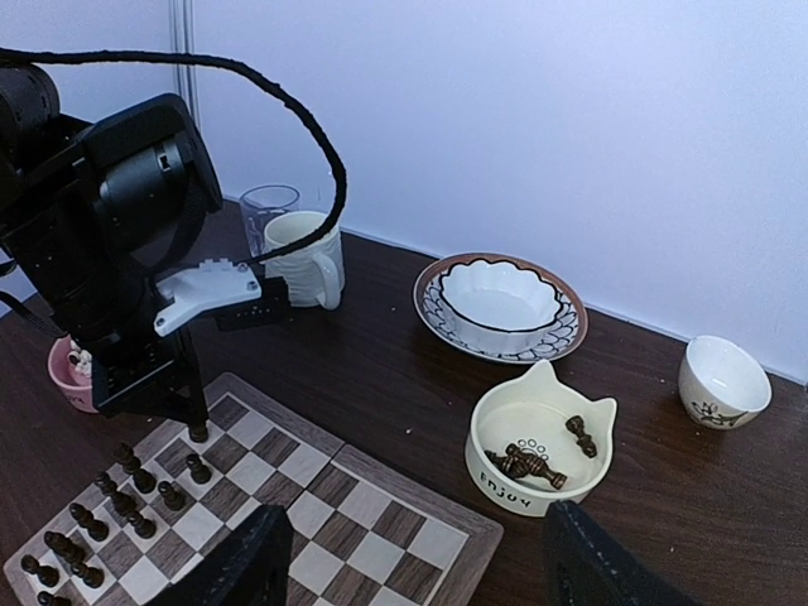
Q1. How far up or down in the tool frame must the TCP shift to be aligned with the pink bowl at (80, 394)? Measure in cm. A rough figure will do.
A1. down 13

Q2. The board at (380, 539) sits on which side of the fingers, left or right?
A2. left

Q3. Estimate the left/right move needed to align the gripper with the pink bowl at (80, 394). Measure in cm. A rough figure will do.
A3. left 32

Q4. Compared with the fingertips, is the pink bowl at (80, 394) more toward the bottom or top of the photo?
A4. top

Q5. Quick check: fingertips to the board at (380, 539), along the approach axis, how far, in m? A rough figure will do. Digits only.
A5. 0.12

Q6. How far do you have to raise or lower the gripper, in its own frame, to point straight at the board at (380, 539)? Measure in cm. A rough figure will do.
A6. down 17

